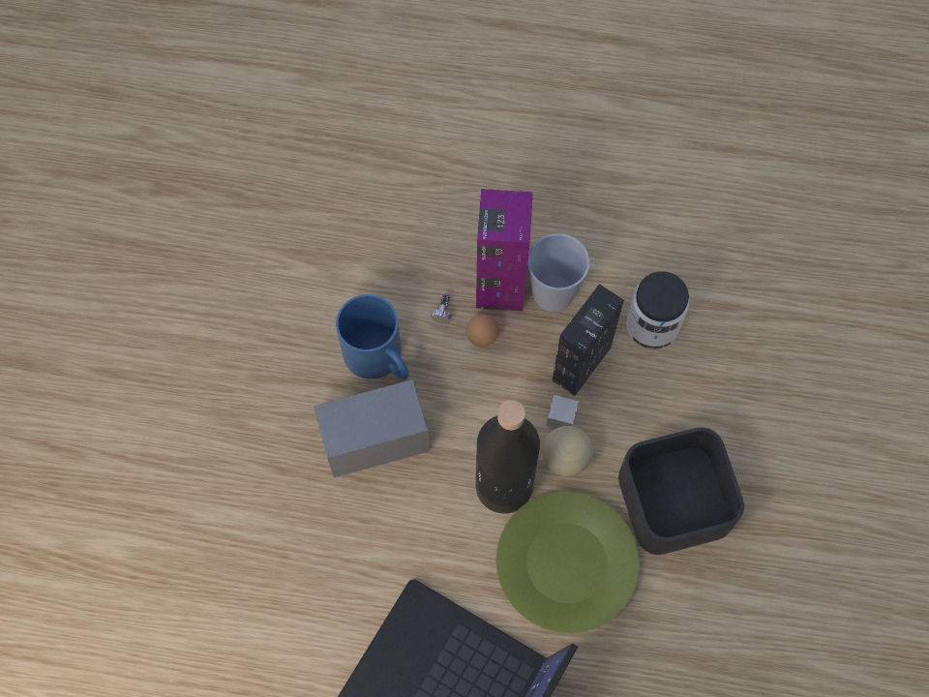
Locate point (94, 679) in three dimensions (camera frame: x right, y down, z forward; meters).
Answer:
(-0.466, 0.416, 1.671)

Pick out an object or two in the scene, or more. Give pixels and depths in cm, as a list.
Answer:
- plate [567,561]: 172.1 cm
- box [586,339]: 165.9 cm

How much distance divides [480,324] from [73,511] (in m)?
0.595

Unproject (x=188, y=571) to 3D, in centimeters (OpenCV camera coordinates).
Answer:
(-35.9, 29.0, 172.1)

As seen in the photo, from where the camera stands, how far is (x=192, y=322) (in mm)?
1849

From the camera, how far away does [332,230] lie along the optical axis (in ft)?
6.240

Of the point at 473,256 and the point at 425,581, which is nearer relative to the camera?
the point at 425,581

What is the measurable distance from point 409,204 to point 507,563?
0.545m

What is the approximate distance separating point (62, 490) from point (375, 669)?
0.484 m

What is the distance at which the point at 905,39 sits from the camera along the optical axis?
202.1 cm

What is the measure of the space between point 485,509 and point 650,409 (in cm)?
26.6

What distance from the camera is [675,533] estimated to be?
5.695ft

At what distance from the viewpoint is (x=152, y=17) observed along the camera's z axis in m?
2.036

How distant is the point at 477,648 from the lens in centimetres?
167.3

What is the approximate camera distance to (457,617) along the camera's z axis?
168.7 centimetres

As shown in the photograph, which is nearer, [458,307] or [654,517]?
[654,517]

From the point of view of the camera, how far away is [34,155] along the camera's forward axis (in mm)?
1948
